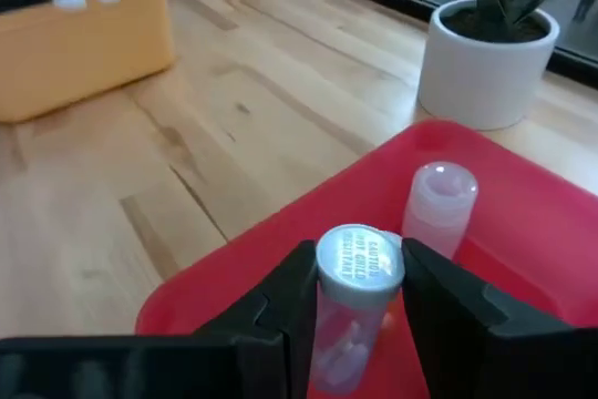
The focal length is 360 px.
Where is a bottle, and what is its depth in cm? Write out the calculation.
Location: (445, 186)
Opposite edges: (408, 197), (469, 216)
Span in pixels = √((469 − 408)² + (216 − 197)²) = 64 px
Real span ≈ 3.1 cm
Depth = focal length × real span / span in pixels = 360 × 3.1 / 64 = 17.4 cm
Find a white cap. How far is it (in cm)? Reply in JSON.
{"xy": [359, 255], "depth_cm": 10.0}
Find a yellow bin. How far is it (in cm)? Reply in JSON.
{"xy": [59, 54], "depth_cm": 30.3}
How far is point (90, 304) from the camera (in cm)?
20.4
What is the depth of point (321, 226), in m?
0.181
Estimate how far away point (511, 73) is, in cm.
26.7
